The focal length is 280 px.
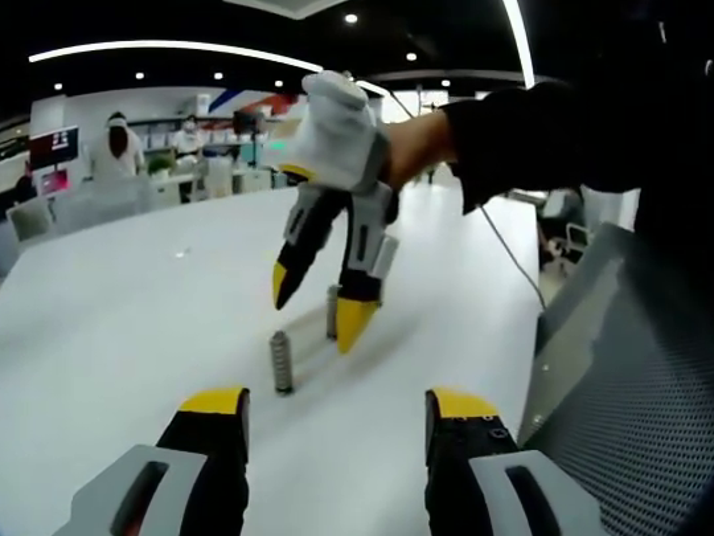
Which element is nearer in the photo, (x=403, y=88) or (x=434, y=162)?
(x=434, y=162)

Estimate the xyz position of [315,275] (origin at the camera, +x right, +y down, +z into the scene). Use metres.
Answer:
(-0.064, 0.012, 0.429)

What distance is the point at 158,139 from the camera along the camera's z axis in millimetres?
3231

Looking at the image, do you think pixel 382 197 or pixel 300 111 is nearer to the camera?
pixel 300 111

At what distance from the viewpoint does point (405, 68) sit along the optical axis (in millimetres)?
3901

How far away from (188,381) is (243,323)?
4.12 inches

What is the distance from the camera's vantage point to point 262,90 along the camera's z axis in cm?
416.1

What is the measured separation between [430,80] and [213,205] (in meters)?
4.737

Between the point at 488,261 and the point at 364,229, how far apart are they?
420 millimetres

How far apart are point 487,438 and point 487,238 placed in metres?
0.705

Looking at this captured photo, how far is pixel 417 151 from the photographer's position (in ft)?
0.695

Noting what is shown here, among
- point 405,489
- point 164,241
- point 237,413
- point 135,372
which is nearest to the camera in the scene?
point 237,413

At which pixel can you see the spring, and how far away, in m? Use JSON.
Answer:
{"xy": [283, 361], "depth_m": 0.198}

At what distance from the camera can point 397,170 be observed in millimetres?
210

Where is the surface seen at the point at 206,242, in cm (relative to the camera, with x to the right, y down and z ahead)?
(-33.1, -5.4, 55.4)

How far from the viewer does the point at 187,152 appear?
3.076m

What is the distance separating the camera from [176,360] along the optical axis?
221 mm

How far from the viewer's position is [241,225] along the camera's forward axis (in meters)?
0.689
